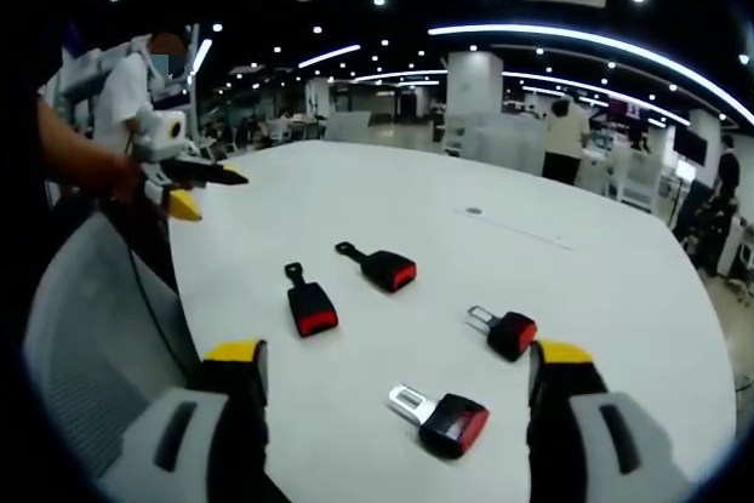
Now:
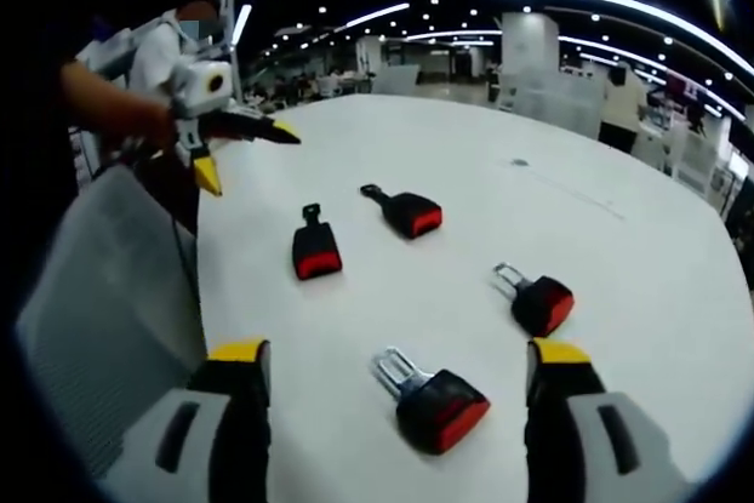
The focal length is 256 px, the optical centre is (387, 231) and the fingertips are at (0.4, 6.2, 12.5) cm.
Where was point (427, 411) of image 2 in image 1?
[443, 426]
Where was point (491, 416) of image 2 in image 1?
[490, 423]
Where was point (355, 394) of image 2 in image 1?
[375, 423]
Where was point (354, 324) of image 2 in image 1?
[361, 369]
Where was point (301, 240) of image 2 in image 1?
[295, 301]
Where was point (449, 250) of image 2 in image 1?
[426, 299]
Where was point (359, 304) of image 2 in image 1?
[361, 353]
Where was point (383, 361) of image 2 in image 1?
[395, 396]
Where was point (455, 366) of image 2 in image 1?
[455, 390]
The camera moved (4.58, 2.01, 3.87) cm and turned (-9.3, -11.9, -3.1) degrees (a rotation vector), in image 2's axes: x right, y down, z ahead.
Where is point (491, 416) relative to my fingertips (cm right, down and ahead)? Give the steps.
Same point in image 1: (490, 423)
Lens distortion: too large to triangulate
Estimated depth ≈ 13.4 cm
Right of the camera ≈ 7.3 cm
Down from the camera ≈ 13.1 cm
Offset = (right, down, depth) - fingertips = (7.3, 13.1, 13.4) - (0.4, 6.2, 12.5) = (6.9, 6.9, 0.9) cm
If I closed now, would that point be between the fingertips? no
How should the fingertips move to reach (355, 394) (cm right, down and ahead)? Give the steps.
Same point in image 1: (375, 423)
Lens distortion: significant, but it mostly cancels in the depth
Corrected for the turn = (375, 423) rotated by (9.3, 11.9, 3.1) degrees = (419, 366)
Parallax in x = 419 - 355 = 64 px
Pixels from centre = 419 - 387 = 32 px
Depth = (focal length * move right - pixels from centre * move ahead) / parallax = (256 * 4.58 - 32 * 3.87) / 64 = (1172.48 - 123.84) / 64 = 1048.64 / 64 = 16.4 cm
Right of the camera ≈ -2.4 cm
Down from the camera ≈ 12.4 cm
Offset = (right, down, depth) - fingertips = (-2.4, 12.4, 16.4) - (0.4, 6.2, 12.5) = (-2.8, 6.2, 3.9) cm
If I closed now, would that point be between the fingertips? no
